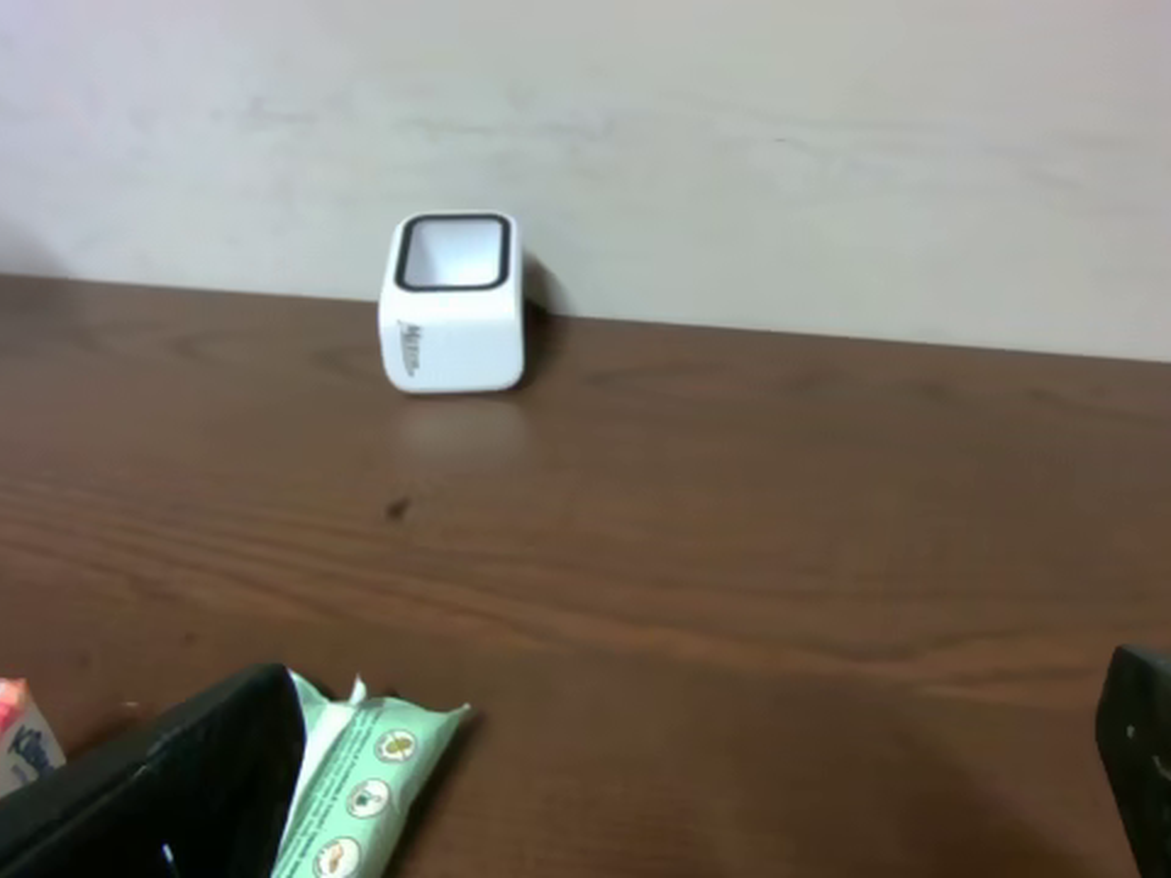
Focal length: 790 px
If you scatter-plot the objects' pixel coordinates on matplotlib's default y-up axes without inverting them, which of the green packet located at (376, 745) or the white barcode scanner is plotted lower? the white barcode scanner
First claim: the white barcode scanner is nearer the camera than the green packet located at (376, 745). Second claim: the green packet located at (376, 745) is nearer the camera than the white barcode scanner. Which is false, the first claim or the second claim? the first claim
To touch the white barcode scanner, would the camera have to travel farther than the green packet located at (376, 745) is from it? yes
